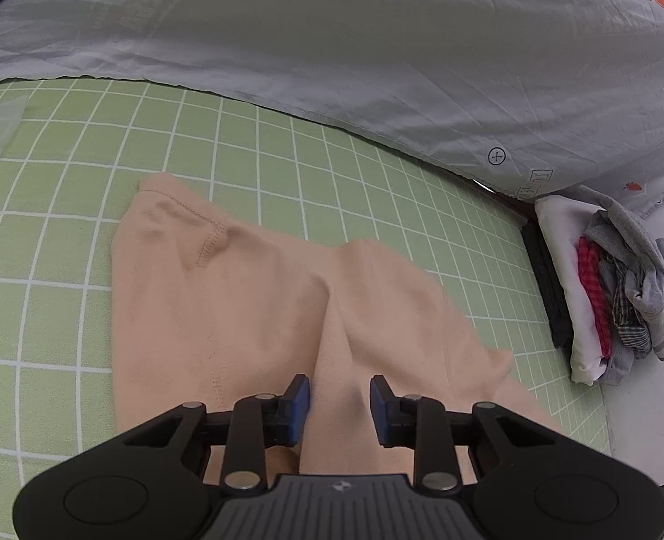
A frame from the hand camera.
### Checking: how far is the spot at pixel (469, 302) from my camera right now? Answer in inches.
Looks like 13.5 inches.

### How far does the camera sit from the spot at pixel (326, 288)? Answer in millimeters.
It's roughly 197 millimeters from the lens.

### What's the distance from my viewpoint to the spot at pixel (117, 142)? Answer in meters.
0.202 meters, roughly.

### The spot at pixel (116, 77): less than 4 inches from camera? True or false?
false

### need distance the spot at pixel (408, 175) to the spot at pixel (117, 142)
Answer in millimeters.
Approximately 323 millimeters.

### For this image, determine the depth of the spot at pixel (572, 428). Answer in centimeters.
Roughly 37.6 centimeters from the viewpoint.

